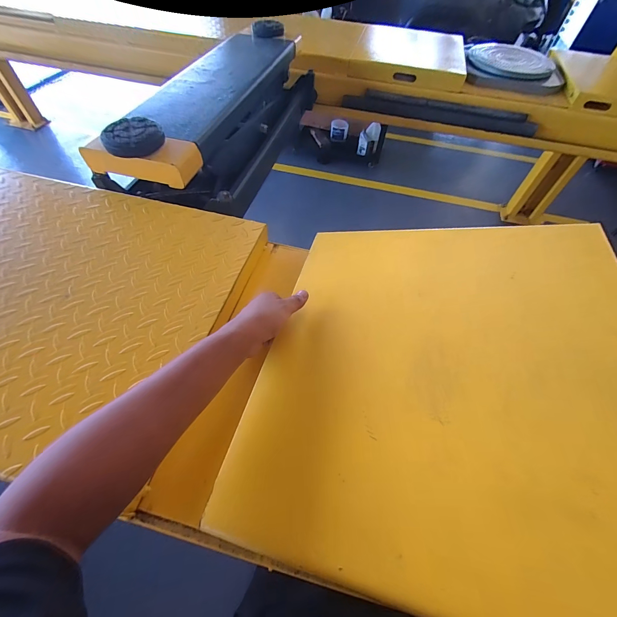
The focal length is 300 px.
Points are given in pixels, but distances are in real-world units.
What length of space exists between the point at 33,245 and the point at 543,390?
785 millimetres

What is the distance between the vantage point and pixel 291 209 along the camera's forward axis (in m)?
2.099

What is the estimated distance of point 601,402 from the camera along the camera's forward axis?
289mm

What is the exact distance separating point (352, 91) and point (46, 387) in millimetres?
1368

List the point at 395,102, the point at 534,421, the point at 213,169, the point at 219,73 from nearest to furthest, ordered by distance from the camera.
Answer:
the point at 534,421
the point at 213,169
the point at 219,73
the point at 395,102

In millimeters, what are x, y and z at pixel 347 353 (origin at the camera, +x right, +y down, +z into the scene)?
(52, 61, 401)

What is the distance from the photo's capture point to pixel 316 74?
1161 mm

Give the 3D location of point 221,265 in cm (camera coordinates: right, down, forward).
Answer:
(-15.1, -7.4, 52.1)

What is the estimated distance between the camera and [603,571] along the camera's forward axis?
22.6 cm

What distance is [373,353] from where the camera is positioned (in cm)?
39.3

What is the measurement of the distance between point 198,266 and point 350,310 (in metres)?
0.273

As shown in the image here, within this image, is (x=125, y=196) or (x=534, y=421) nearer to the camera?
(x=534, y=421)

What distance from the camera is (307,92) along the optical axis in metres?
1.147

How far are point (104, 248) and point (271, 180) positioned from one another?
160.1cm

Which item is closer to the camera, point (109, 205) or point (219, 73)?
point (109, 205)

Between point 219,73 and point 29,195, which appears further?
point 219,73

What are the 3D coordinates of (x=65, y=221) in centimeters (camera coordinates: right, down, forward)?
(-45.5, -16.3, 55.9)

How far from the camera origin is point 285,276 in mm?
592

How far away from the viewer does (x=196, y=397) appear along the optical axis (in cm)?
32.1

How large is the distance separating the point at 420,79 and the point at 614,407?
1.305 meters

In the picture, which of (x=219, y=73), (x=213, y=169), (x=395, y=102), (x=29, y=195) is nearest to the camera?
(x=29, y=195)

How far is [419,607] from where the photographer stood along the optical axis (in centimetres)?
23.8

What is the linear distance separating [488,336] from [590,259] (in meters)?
0.192
